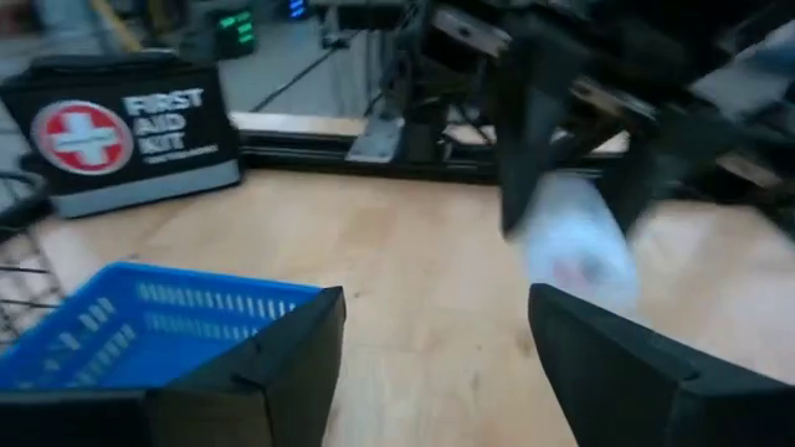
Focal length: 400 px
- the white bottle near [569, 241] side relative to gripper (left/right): right
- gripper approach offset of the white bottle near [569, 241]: 30 millimeters
